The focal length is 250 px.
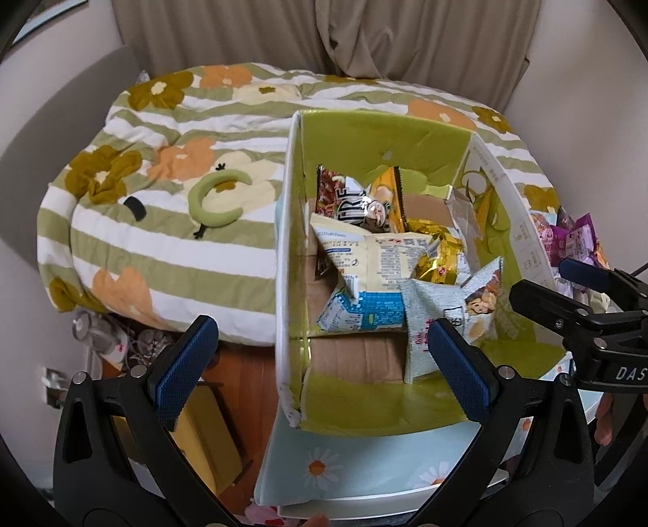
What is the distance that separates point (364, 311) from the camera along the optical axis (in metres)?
0.196

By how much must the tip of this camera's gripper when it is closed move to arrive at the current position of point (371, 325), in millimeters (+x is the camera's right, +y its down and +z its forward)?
(43, 31, 75)

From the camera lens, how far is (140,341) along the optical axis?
0.793 m

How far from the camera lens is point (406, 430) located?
0.116 m

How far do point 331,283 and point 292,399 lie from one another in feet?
0.539

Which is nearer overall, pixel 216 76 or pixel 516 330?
pixel 516 330

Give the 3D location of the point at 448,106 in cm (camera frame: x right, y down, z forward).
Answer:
(53.7, -60.5, 83.1)

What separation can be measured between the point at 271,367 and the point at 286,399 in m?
0.875

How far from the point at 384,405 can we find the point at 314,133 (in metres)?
0.288

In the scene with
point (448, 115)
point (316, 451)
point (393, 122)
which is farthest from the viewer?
point (448, 115)

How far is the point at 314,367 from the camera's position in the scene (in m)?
0.232

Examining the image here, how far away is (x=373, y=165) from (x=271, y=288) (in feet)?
1.022

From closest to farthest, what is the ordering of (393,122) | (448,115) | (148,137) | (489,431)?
(489,431)
(393,122)
(148,137)
(448,115)

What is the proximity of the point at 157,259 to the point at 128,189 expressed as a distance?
0.897 feet

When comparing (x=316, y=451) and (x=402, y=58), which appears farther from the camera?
(x=402, y=58)

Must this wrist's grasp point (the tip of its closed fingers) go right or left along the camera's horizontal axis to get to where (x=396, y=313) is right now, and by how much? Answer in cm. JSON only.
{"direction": "right", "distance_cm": 6.1}

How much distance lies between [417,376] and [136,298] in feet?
2.048

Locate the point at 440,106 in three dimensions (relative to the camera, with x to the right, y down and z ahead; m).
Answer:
(0.484, -0.588, 0.816)

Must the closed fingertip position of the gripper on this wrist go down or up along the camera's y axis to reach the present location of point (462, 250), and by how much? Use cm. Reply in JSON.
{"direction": "up", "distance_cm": 3.4}

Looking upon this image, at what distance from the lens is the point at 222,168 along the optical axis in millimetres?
642

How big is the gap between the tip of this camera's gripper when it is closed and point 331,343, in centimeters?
13.1

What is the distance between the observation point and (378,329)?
21.0cm

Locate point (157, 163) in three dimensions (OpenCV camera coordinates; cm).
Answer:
(-52.6, -27.4, 63.4)

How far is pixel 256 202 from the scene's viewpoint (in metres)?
0.584

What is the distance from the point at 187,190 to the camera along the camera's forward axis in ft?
1.987

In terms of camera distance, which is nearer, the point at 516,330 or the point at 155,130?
the point at 516,330

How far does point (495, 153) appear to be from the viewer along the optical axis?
28.91 inches
